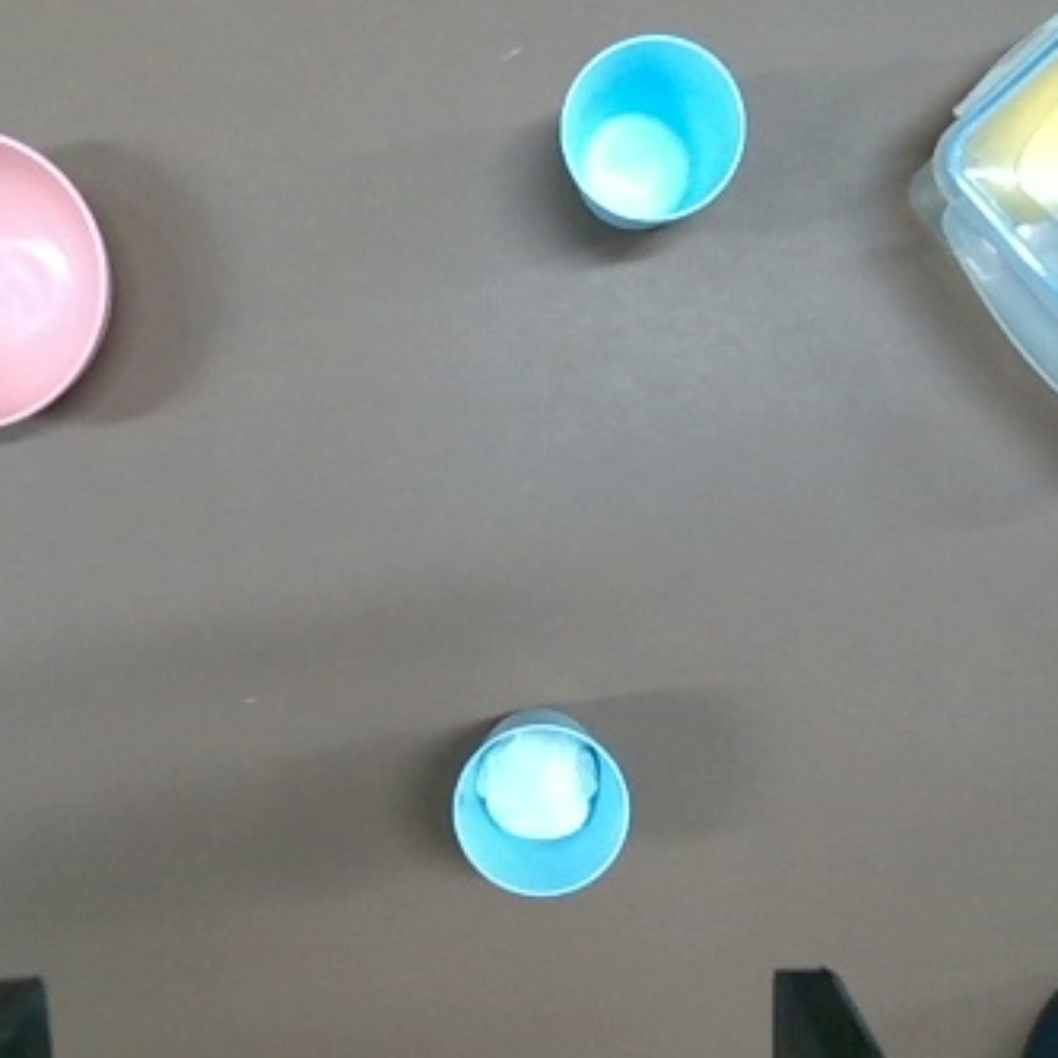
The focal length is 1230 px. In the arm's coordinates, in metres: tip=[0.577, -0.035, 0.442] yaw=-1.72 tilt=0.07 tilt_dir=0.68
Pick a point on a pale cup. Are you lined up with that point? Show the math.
Pale cup: pixel (541, 802)
Where the gripper would land: (511, 599)
Error right in the picture ≈ 0.014 m
Error up in the picture ≈ -0.094 m
Picture right, in the arm's axes = (cos(yaw), sin(yaw)) = (cos(-1.72), sin(-1.72)) = (-0.149, -0.989)
Picture up, in the arm's axes = (-sin(yaw), cos(yaw)) = (0.989, -0.149)
Move = error right × picture right + error up × picture up = 0.014 × (-0.149, -0.989) + (-0.094) × (0.989, -0.149) = (-0.095, 0.000) m
Goal = tip + move = (0.577, -0.035) + (-0.095, 0.000) = (0.482, -0.035) m
Distance to move = √((-0.095)² + 0.000²) = 0.095 m
Lined up (within 0.02 m)? 0.095 ≥ 0.02, so no
